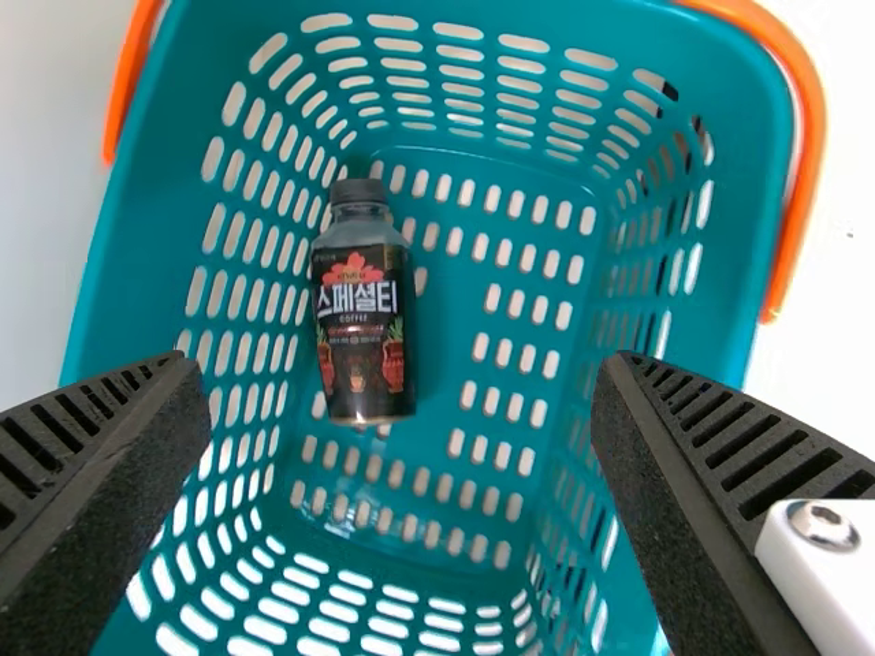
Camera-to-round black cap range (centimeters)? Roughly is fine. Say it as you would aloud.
thirty-six centimetres
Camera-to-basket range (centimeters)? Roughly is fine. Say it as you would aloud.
thirty-six centimetres
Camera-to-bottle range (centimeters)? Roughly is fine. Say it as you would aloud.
thirty-four centimetres
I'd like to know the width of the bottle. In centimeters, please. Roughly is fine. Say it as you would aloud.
seven centimetres
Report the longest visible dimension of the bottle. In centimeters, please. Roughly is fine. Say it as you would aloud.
sixteen centimetres
